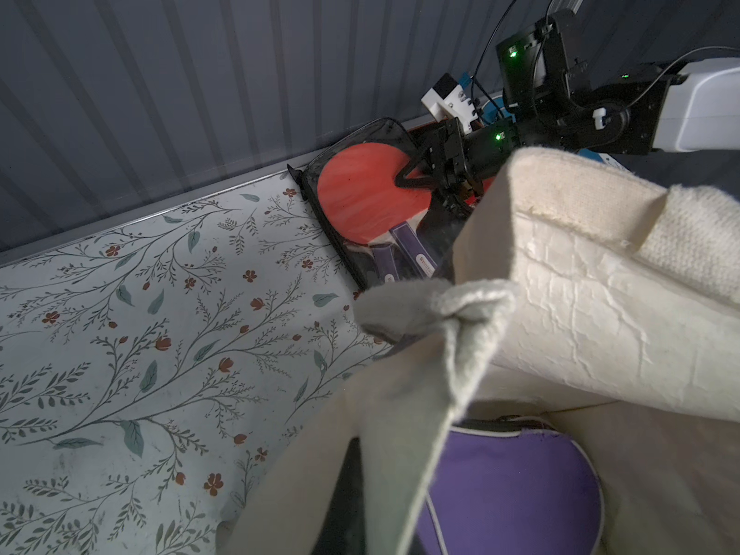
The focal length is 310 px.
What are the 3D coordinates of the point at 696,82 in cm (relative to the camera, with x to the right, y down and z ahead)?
(25.4, -14.2, 24.5)

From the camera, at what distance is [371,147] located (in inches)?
19.34

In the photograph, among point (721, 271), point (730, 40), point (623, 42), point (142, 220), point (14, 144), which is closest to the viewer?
point (721, 271)

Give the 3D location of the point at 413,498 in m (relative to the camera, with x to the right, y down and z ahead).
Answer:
(0.008, 0.040, 0.061)

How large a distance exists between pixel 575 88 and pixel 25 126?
559 mm

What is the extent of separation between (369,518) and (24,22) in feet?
1.480

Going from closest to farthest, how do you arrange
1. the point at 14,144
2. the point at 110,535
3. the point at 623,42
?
the point at 110,535
the point at 14,144
the point at 623,42

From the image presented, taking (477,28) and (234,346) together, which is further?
(477,28)

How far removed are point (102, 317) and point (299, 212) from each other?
0.862ft

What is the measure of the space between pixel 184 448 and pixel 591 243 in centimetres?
36.2

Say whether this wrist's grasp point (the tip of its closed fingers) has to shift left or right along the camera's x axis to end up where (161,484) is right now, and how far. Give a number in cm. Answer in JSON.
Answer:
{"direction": "left", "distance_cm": 19.1}

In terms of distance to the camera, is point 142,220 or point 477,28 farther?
point 477,28

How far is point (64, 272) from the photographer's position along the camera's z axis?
0.369 meters

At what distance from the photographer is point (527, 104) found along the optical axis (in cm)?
32.8

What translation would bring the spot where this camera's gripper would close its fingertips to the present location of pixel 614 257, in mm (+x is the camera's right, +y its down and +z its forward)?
(95, -57, 25)

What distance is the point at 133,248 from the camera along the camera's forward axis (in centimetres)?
39.6

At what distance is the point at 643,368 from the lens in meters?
0.135

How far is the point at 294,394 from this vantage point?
1.104ft

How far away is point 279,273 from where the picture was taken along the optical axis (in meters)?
0.406

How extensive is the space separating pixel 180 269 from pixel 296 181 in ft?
0.652

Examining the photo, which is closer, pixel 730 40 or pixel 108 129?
pixel 108 129

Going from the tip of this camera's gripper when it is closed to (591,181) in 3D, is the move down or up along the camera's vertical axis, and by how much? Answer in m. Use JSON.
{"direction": "up", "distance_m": 0.081}

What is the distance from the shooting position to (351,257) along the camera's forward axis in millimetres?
400

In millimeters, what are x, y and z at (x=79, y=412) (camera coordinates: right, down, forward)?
(-287, 124, 303)

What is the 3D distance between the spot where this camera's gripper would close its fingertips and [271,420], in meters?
0.263

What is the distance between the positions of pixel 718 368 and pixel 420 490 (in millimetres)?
141

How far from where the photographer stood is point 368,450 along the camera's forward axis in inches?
3.03
